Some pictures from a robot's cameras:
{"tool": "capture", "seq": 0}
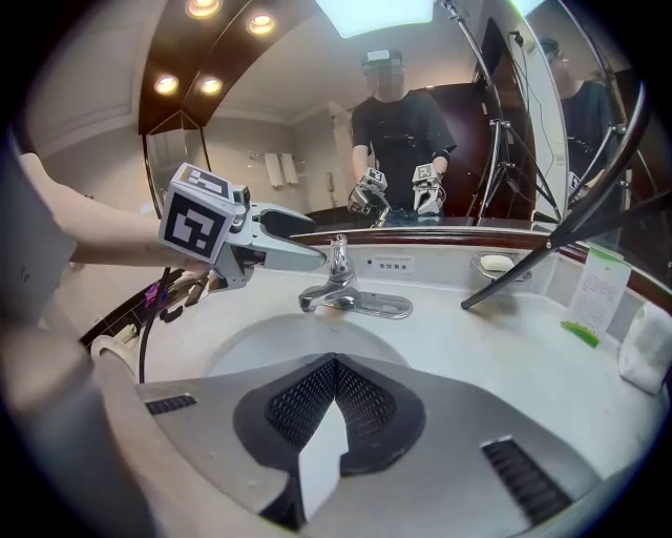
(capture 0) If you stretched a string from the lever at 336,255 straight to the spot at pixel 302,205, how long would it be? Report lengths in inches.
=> The distance from the lever at 336,255 to the spot at pixel 302,205 is 72.0 inches.
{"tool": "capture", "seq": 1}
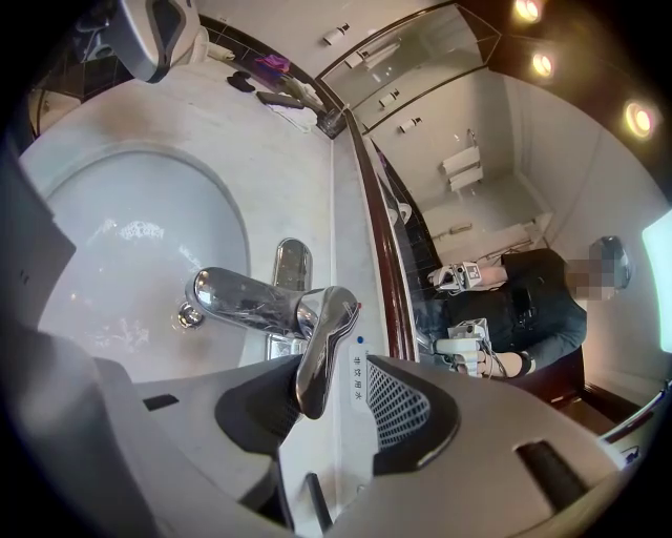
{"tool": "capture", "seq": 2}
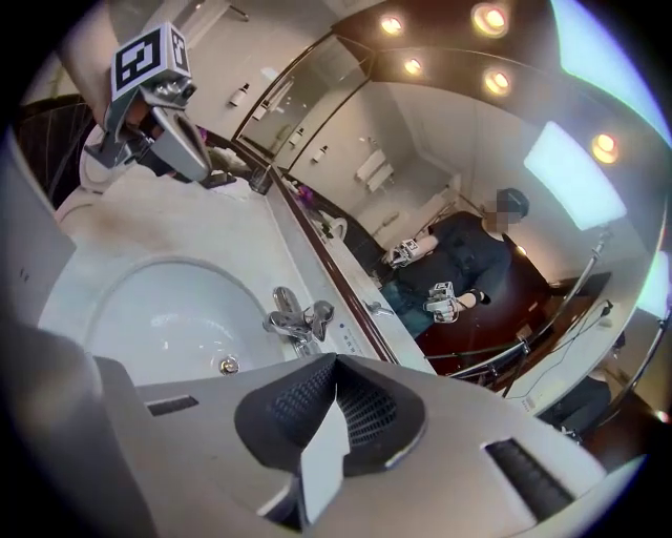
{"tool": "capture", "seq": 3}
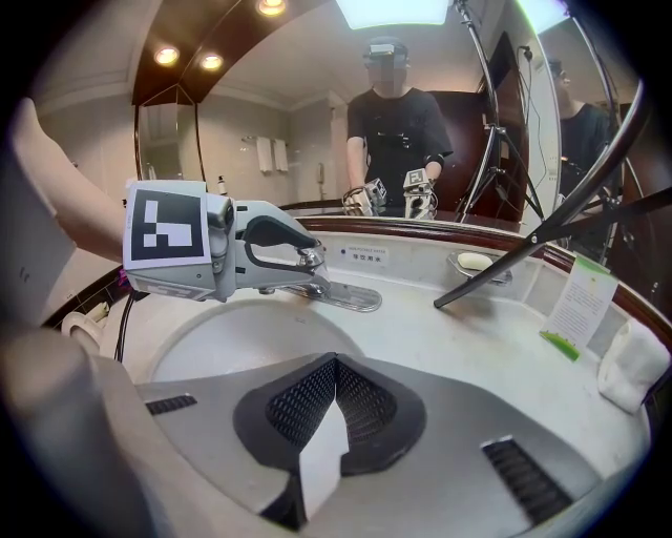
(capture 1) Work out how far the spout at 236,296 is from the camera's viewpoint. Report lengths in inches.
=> The spout at 236,296 has a depth from the camera of 3.8 inches.
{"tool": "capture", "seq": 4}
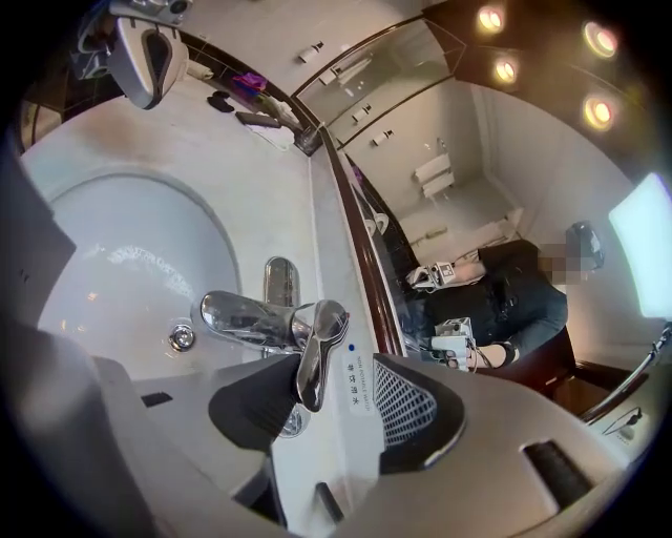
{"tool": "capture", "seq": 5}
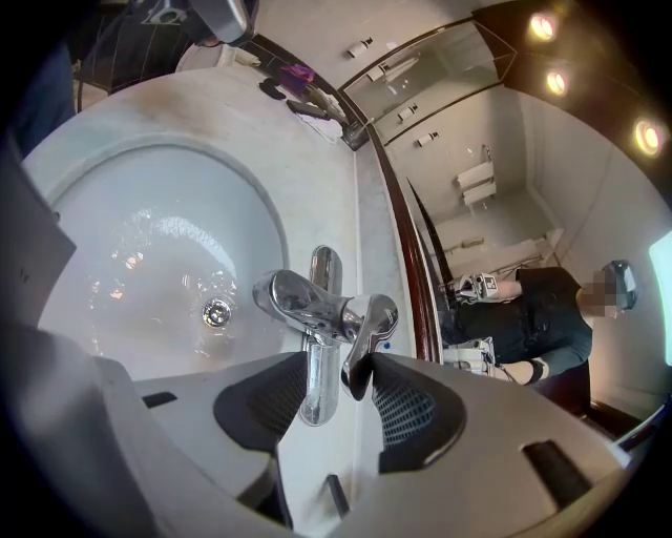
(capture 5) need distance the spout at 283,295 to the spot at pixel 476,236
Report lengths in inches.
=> The distance from the spout at 283,295 to the spot at pixel 476,236 is 74.3 inches.
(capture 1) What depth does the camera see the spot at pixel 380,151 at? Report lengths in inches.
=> The spot at pixel 380,151 lies at roughly 42.4 inches from the camera.
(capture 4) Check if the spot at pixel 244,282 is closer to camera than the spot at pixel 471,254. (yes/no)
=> yes
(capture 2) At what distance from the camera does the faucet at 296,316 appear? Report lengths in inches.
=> The camera sees the faucet at 296,316 at a depth of 11.5 inches.
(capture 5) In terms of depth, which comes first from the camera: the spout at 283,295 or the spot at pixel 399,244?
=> Of the spout at 283,295 and the spot at pixel 399,244, the shallower in depth is the spout at 283,295.
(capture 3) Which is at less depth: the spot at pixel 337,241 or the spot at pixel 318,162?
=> From the camera's viewpoint, the closer of the spot at pixel 337,241 and the spot at pixel 318,162 is the spot at pixel 337,241.
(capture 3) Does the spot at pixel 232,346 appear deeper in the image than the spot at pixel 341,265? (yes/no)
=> no
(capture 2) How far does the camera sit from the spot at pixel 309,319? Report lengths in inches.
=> The spot at pixel 309,319 has a depth from the camera of 11.7 inches.
